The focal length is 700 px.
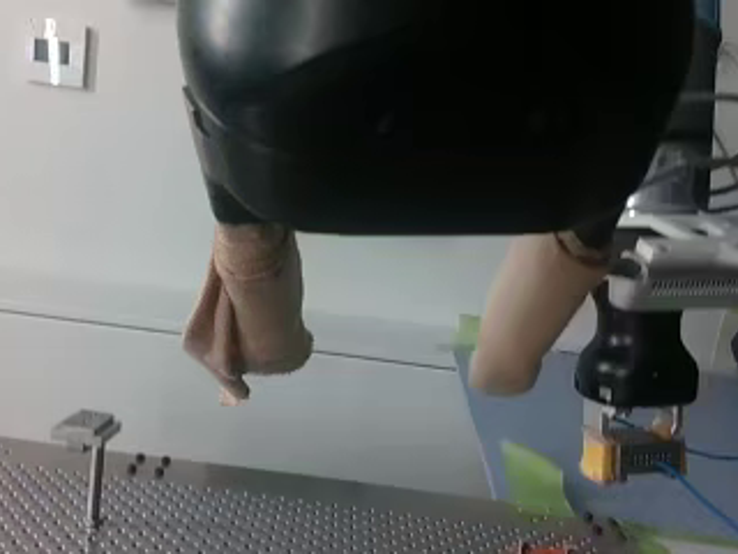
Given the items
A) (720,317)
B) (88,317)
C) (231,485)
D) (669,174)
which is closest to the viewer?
(669,174)

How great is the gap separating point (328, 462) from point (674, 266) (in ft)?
3.305

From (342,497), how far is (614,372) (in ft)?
1.390

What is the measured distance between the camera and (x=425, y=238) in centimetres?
147.0

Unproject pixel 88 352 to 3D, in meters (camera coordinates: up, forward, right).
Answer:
(-0.132, 1.229, -0.495)

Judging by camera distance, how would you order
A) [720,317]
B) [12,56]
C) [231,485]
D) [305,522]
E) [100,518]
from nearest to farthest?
[100,518]
[305,522]
[231,485]
[12,56]
[720,317]

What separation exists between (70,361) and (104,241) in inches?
12.05

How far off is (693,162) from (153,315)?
41.29 inches

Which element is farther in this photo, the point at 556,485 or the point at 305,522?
the point at 556,485

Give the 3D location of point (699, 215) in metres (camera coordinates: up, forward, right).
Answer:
(0.035, 0.404, 0.188)

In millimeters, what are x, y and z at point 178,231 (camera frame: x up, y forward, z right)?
(93, 1448, -394)

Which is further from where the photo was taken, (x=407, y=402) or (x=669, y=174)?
(x=407, y=402)

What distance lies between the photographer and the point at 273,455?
49.88 inches

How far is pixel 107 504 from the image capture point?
690mm

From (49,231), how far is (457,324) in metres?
0.866

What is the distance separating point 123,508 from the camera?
2.248ft

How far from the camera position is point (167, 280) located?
1.468 m

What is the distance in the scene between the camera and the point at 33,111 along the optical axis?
4.505 feet

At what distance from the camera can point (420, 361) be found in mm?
1266

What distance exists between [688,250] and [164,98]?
121.9 centimetres

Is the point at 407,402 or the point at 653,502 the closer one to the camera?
the point at 653,502

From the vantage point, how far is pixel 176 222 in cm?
144.4

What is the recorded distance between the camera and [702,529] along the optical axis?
33.77 inches
